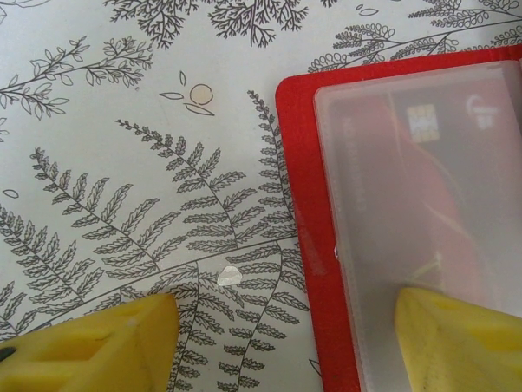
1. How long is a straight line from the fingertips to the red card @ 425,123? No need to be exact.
about 7 cm
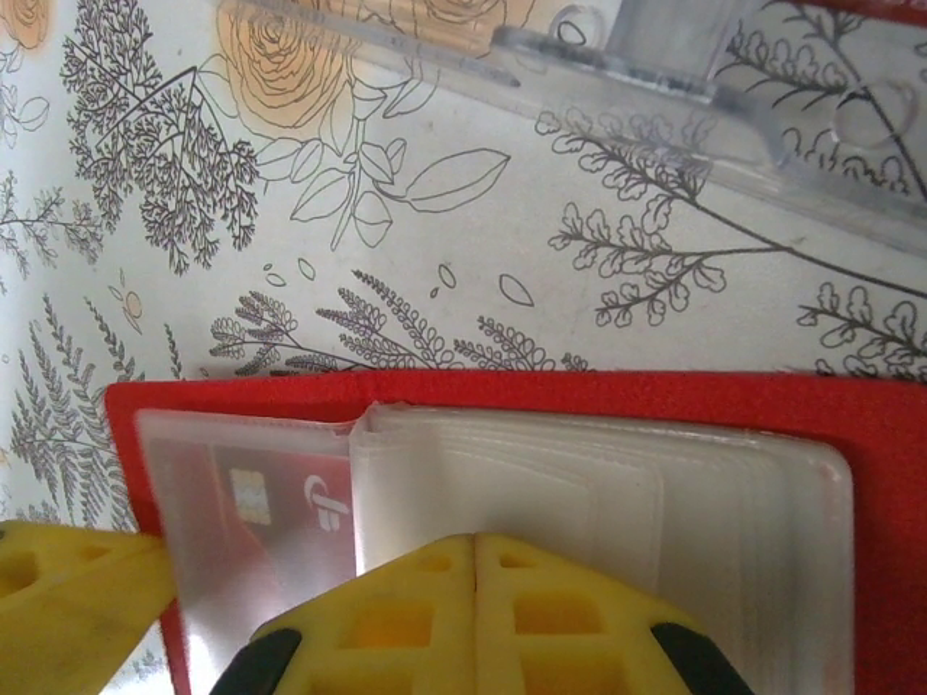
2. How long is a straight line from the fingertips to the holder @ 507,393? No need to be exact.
about 3 cm
